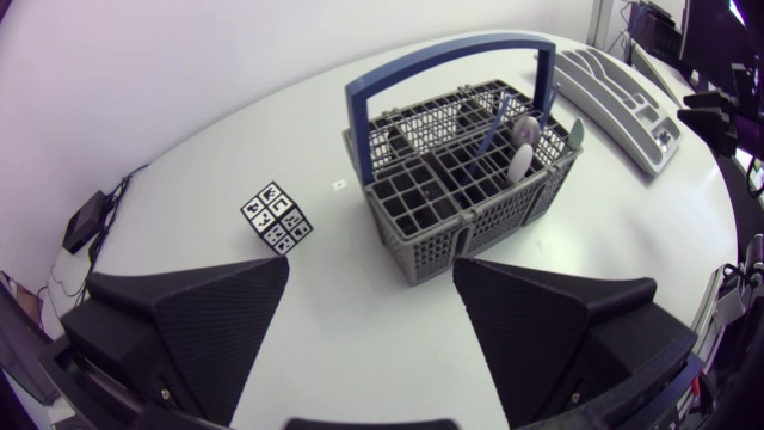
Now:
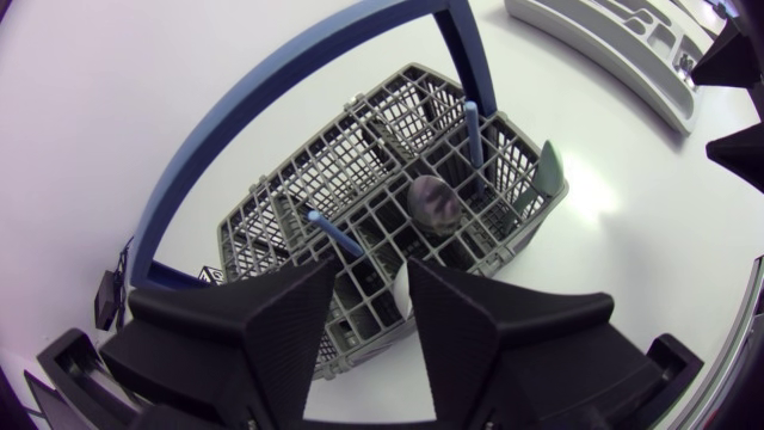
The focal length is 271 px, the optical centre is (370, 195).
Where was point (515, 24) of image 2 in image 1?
hidden
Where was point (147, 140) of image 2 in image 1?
[208, 76]
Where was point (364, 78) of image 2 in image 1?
[430, 90]
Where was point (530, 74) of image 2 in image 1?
hidden
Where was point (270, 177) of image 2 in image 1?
[401, 110]
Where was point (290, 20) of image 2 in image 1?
[371, 29]
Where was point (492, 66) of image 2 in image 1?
hidden
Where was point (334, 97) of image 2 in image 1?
[404, 96]
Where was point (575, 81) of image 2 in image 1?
hidden
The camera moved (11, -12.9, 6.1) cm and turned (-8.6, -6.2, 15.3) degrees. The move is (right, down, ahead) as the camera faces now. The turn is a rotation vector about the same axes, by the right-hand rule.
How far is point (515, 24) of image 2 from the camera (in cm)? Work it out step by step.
Match in image 1: hidden, so can't triangulate
Depth by eye ≈ 32.1 cm
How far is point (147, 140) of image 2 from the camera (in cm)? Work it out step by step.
Match in image 1: (208, 76)
Lens distortion: too large to triangulate
Depth by eye ≈ 45.6 cm
